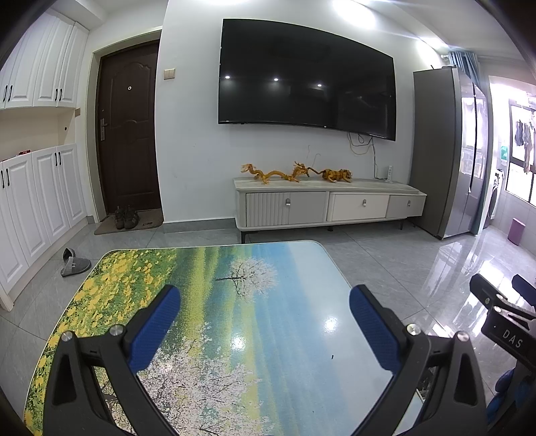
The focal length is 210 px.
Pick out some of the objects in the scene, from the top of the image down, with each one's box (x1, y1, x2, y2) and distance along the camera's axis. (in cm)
black flat-screen television: [218, 19, 396, 141]; 115.2 cm
brown door: [96, 42, 161, 214]; 164.5 cm
golden dragon figurine: [307, 167, 352, 183]; 148.5 cm
white tv cabinet: [234, 177, 426, 243]; 134.0 cm
dark shoe: [124, 206, 139, 229]; 165.5 cm
dark shoe: [115, 207, 125, 229]; 162.5 cm
brown doormat: [94, 208, 163, 235]; 181.7 cm

